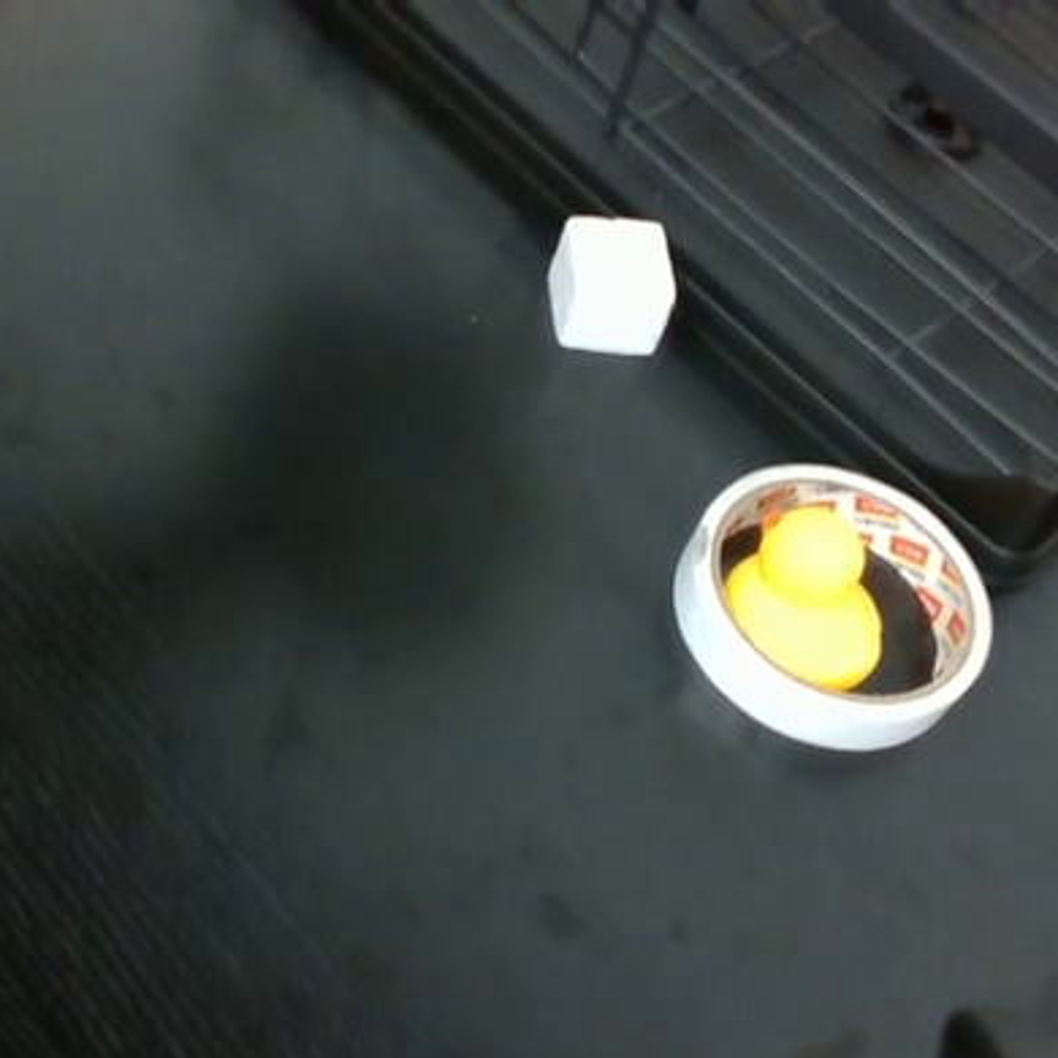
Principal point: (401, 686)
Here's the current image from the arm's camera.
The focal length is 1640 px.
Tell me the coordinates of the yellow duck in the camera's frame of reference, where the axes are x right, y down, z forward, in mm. (121, -26, 497)
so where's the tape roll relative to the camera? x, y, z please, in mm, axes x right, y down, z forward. (115, 4, 495)
